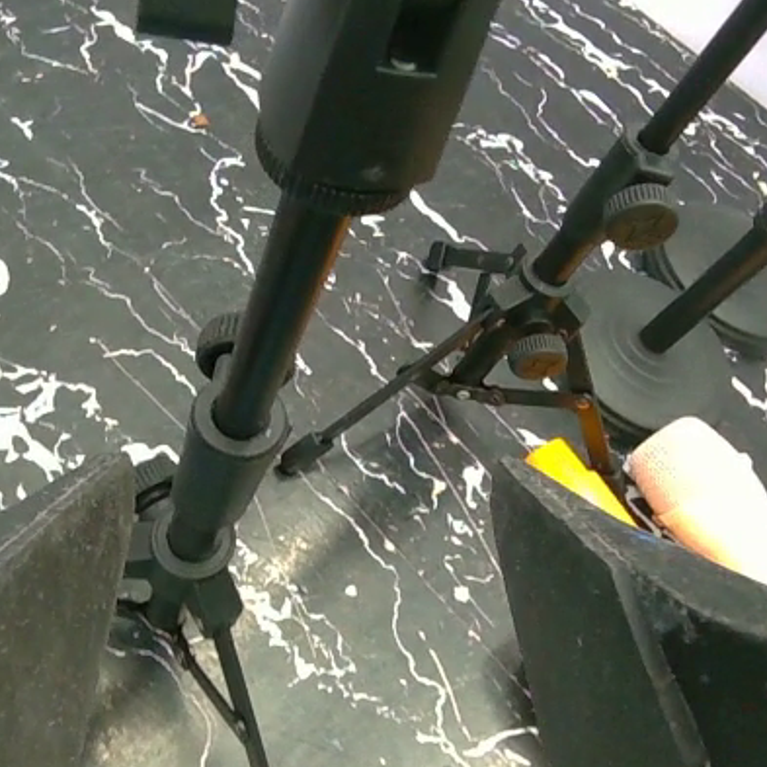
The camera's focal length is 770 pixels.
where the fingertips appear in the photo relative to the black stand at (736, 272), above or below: Below.
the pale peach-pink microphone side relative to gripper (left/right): Right.
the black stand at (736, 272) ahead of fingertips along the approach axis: 0.177m.
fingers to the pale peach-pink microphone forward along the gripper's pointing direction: 0.099m.
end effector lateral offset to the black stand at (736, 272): 0.190m to the right.
